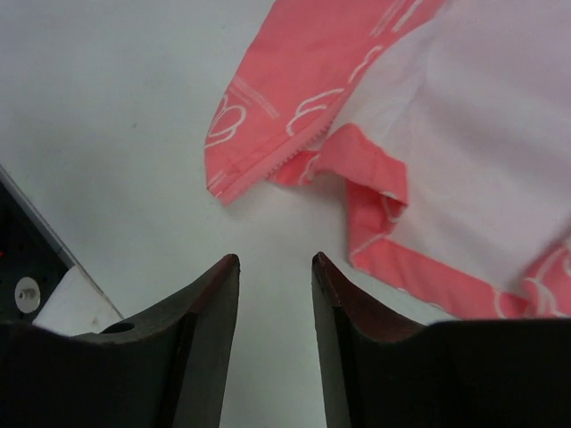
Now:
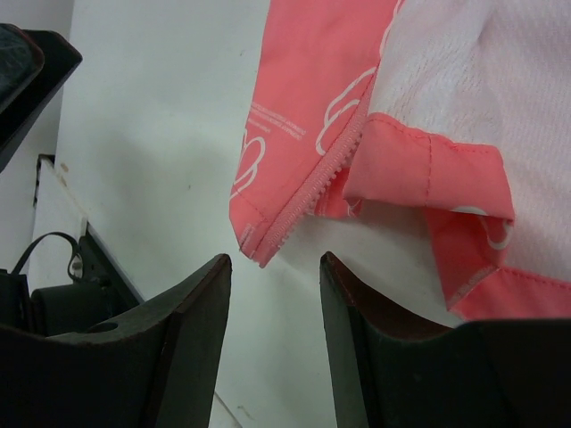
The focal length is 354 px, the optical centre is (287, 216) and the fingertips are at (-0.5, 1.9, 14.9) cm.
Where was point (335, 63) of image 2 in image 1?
[313, 73]
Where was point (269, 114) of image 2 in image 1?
[252, 91]
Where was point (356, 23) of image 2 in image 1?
[337, 53]
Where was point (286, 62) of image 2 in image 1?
[274, 57]
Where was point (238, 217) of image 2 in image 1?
[212, 163]
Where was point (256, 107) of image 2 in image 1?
[240, 81]
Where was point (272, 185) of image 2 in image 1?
[246, 146]
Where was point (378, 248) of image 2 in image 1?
[305, 211]
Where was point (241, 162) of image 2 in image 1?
[219, 120]
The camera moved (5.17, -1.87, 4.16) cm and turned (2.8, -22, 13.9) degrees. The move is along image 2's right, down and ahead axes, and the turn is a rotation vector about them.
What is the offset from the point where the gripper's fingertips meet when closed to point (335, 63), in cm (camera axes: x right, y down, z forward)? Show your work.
In image 1: (313, 73)
Lens distortion: small
With the camera's turn undone = (313, 73) rotated by (-2.8, 22, -13.9) degrees = (420, 62)
Shift in x = 420 - 335 = 85 px
Pixels from centre = 420 - 287 = 133 px
Depth = (focal length * move right - pixels from centre * move ahead) / shift = (354 * 5.17 - 133 * 4.16) / 85 = (1830.18 - 553.28) / 85 = 1276.9 / 85 = 15.0 cm
Right of the camera = (x - centre x) * depth / focal length = (335 - 287) * 15.0 / 354 = 2.0 cm
Down from the camera = (y - centre y) * depth / focal length = (63 - 216) * 15.0 / 354 = -6.5 cm
From the fingertips = (right, down, depth) - fingertips = (2.0, -6.5, 15.0) - (-0.5, 1.9, 14.9) = (2.5, -8.4, 0.1) cm
Between the fingers? no
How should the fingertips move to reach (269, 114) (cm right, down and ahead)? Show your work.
In image 1: (252, 91)
Lens distortion: small
With the camera's turn undone = (252, 91) rotated by (-2.8, 22, -13.9) degrees = (361, 103)
Shift in x = 361 - 269 = 92 px
Pixels from centre = 361 - 287 = 74 px
Depth = (focal length * move right - pixels from centre * move ahead) / shift = (354 * 5.17 - 74 * 4.16) / 92 = (1830.18 - 307.84) / 92 = 1522.34 / 92 = 16.5 cm
Right of the camera = (x - centre x) * depth / focal length = (269 - 287) * 16.5 / 354 = -0.8 cm
Down from the camera = (y - centre y) * depth / focal length = (114 - 216) * 16.5 / 354 = -4.8 cm
From the fingertips = (right, down, depth) - fingertips = (-0.8, -4.8, 16.5) - (-0.5, 1.9, 14.9) = (-0.3, -6.7, 1.6) cm
Between the fingers? no
